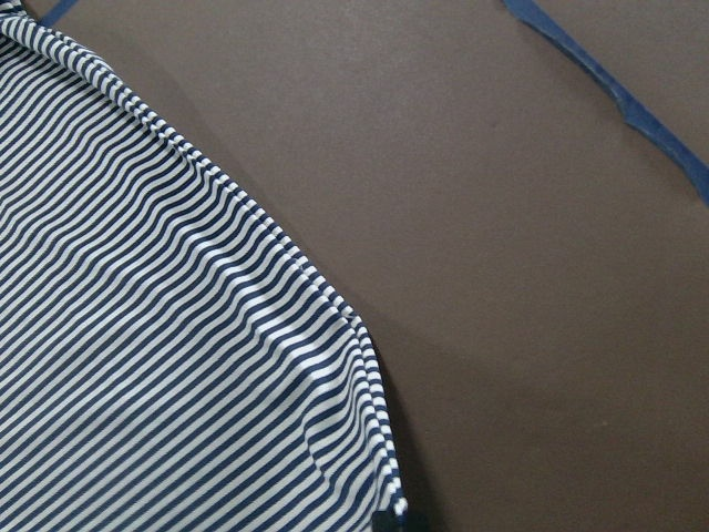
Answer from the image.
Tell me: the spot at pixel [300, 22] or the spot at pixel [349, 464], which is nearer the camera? spot at pixel [349, 464]
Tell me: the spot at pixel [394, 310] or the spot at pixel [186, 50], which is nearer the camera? spot at pixel [394, 310]
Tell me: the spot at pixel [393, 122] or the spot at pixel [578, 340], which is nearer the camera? spot at pixel [578, 340]
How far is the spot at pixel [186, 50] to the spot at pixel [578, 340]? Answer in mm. 236
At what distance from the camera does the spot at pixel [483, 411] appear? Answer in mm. 205
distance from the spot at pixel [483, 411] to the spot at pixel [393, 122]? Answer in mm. 131
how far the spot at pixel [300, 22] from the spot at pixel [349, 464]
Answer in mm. 206
